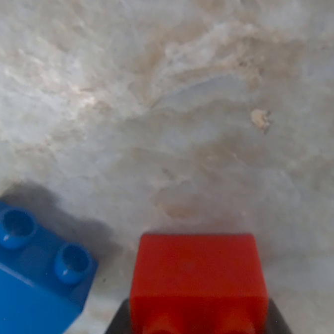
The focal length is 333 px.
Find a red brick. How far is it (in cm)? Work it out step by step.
Position in the image: (196, 282)
Edge pixels: (133, 329), (264, 329)
Size in pixels = 264 - 133 = 131 px
True size ≈ 3.0 cm
Distance from the camera = focal length × true size / size in pixels = 333 × 3.0 / 131 = 7.6 cm
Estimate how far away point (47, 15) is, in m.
0.070
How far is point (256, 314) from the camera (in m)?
0.077
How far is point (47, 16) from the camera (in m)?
0.070
